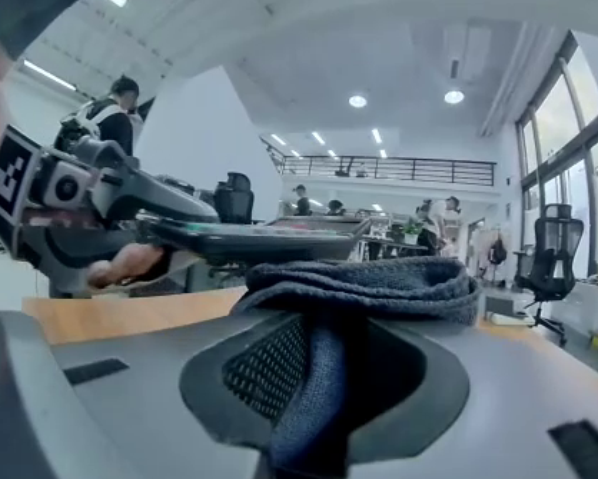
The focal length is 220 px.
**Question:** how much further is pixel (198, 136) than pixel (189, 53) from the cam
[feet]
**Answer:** 3.5

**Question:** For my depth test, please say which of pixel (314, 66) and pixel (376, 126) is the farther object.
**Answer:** pixel (376, 126)

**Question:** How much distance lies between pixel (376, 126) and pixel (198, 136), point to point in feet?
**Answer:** 17.3

